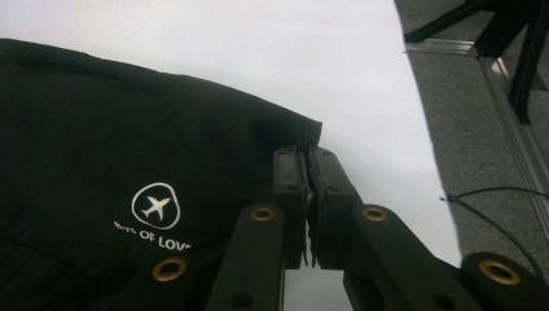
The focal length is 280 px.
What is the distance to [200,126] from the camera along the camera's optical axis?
6.49 inches

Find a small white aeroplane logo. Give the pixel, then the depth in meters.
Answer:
(156, 206), 0.139 meters

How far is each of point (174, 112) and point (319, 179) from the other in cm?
11.9

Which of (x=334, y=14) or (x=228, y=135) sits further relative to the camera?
(x=334, y=14)

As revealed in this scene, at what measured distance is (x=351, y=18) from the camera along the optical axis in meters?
0.241

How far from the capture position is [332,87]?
0.199 meters

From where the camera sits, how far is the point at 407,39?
3.706 feet

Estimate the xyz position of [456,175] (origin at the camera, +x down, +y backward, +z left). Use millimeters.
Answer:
(61, -831, -542)

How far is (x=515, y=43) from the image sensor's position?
1105 millimetres

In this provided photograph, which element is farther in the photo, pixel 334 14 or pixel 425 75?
pixel 425 75

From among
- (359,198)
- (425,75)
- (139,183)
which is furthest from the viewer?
(425,75)

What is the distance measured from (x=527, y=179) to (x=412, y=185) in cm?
94.8

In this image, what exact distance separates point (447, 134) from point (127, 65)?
3.193 feet

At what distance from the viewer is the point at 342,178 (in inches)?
3.34

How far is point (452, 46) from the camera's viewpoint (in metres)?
1.122

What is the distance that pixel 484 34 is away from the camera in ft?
3.506

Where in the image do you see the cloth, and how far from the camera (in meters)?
(97, 130), 0.169 meters

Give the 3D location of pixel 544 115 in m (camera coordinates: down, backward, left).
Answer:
(-0.132, -0.944, -0.912)

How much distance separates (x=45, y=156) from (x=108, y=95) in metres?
0.051
